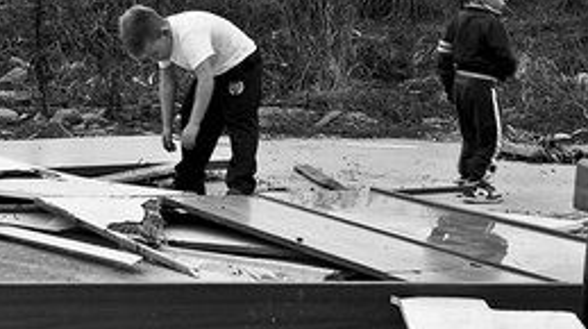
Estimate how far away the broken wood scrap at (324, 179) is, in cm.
1016.8
